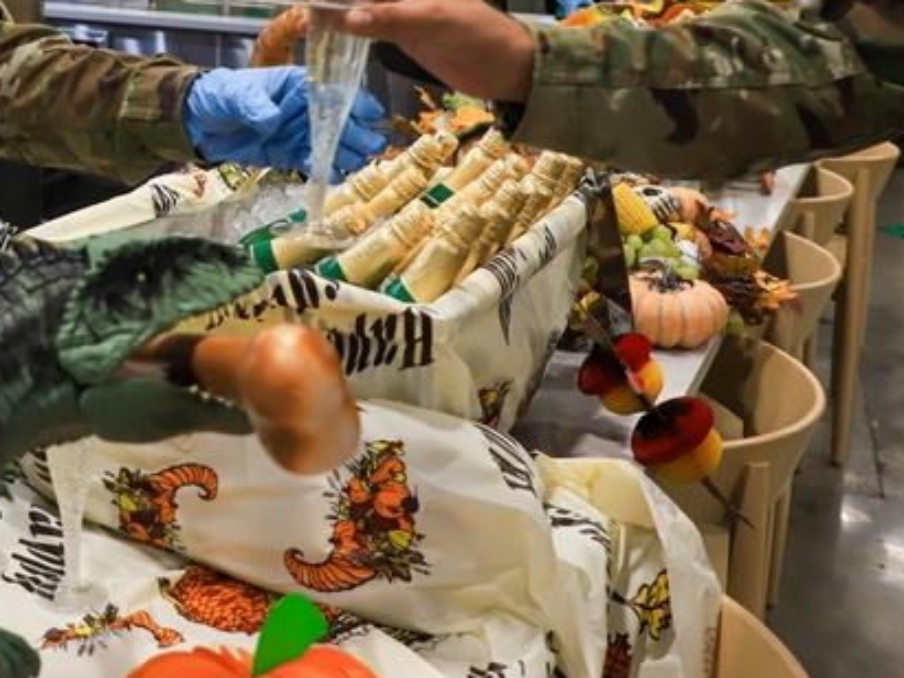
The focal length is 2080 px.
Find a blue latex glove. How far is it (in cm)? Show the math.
Position in the image: (271, 119)
Opposite edges: (185, 106), (383, 137)
Apparent size = √((383 - 185)² + (137 - 106)²) = 200 px
Real size ≈ 17.2 cm
Distance = focal length × real size / apparent size = 2080 × 17.2 / 200 = 178.9 cm
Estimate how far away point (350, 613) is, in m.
1.746
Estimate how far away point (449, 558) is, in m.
1.721
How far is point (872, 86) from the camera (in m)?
1.636
